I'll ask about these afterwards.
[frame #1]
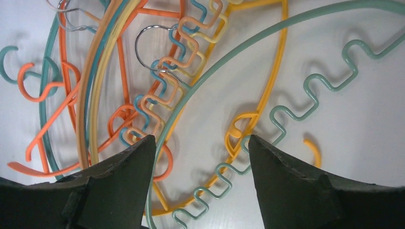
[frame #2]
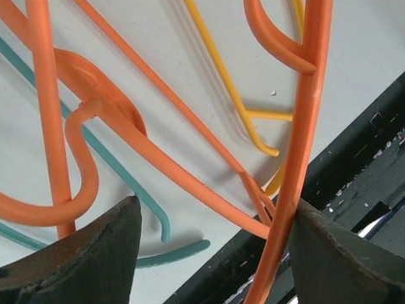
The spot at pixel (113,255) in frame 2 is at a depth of 109 mm.
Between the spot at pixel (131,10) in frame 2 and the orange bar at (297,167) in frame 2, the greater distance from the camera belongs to the spot at pixel (131,10) in frame 2.
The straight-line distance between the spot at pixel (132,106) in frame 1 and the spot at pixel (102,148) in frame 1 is 84 mm.
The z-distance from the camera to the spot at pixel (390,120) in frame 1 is 211 mm.
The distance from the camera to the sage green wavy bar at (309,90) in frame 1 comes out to 227 mm.
